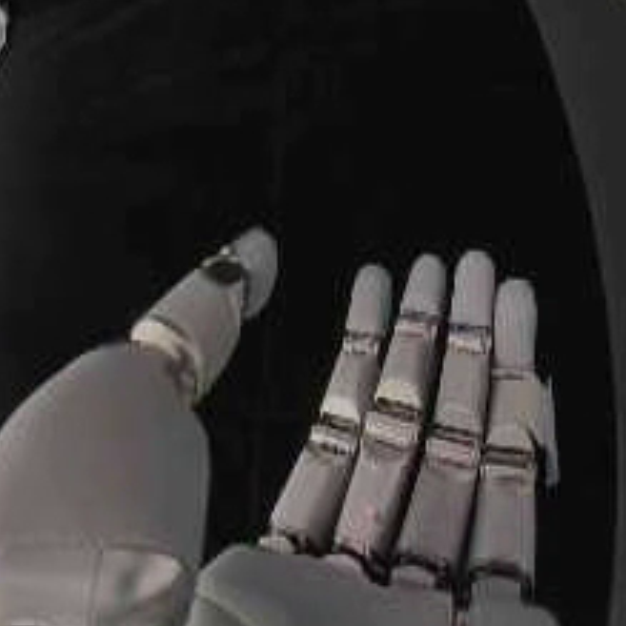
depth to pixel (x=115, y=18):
95.4 centimetres
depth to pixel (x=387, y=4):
74.8 centimetres
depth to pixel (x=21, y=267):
80.4 centimetres
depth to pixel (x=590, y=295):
52.8 centimetres
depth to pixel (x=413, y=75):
69.3 centimetres
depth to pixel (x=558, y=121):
60.1 centimetres
